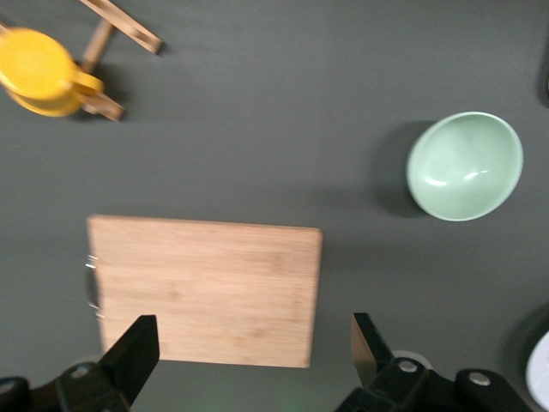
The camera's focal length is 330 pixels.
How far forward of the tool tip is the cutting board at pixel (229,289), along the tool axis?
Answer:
Approx. 33.0 cm.
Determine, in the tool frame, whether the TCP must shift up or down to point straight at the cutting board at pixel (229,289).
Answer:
Shift down.
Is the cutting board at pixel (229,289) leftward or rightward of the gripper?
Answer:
Should be left.
